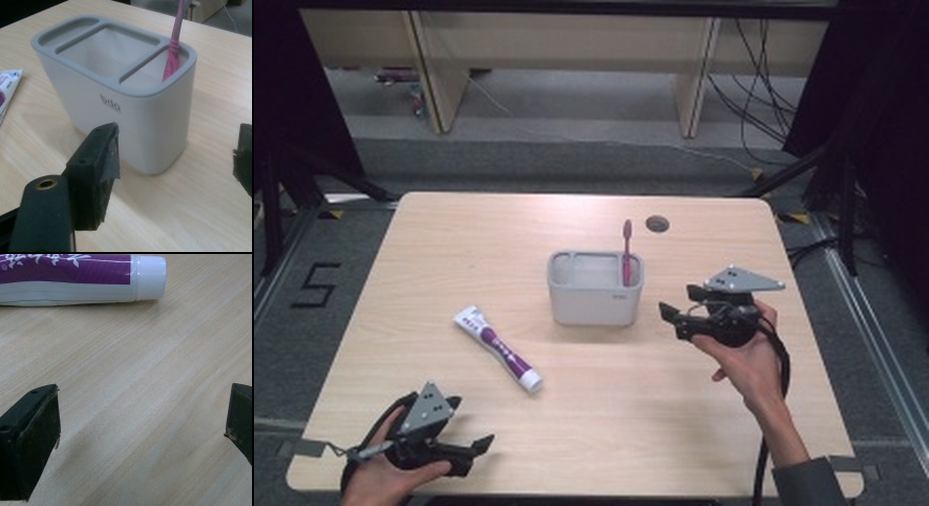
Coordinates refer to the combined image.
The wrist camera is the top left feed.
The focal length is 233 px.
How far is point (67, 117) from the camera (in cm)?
30.5
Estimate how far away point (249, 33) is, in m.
1.769
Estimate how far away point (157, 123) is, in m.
0.180
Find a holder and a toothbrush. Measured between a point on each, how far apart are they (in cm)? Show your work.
Holder: at (114, 96), depth ≈ 16.8 cm
Toothbrush: at (175, 44), depth ≈ 19.2 cm
Gap in the image plane ≈ 6.5 cm
Depth gap = 19.2 − 16.8 = 2.4 cm
Distance = √(gap in the image plane² + depth gap²) = √(6.5² + 2.4²) = 6.9 cm
